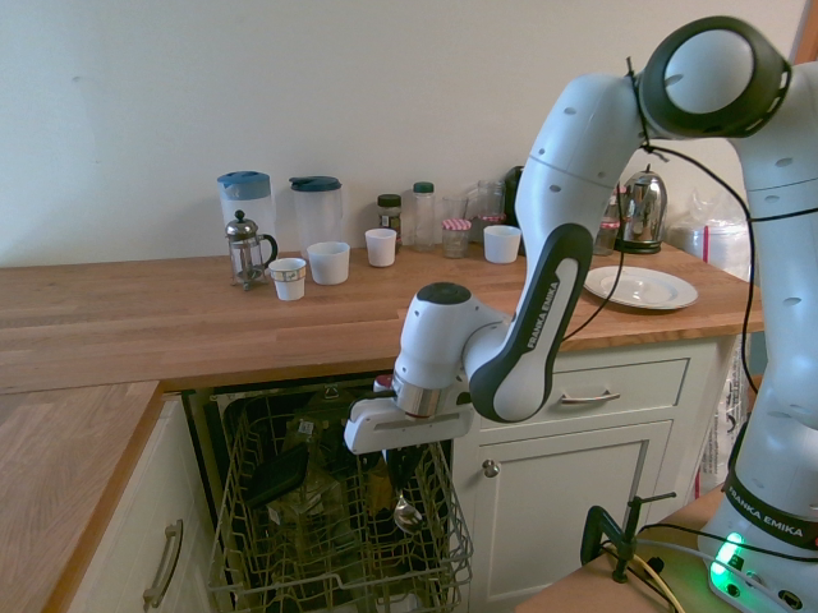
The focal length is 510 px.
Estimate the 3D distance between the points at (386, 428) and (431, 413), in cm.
6.9
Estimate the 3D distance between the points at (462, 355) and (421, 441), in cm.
16.2
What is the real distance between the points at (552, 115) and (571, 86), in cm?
3.4
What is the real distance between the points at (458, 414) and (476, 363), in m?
0.188
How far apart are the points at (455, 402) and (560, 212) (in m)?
0.314
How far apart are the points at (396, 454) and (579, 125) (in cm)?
51.3
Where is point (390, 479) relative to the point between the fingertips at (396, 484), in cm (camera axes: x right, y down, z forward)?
-1.0, -1.1, -0.7
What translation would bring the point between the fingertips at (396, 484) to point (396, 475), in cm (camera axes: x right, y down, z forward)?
0.1, -2.3, -2.7
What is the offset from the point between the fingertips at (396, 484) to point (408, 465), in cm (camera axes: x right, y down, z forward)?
1.8, -3.9, -2.7
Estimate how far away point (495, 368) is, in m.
0.589
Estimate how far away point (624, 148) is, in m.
0.545
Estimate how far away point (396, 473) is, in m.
0.794
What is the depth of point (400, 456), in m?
0.779
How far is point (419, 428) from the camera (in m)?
0.757
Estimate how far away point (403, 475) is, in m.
0.809
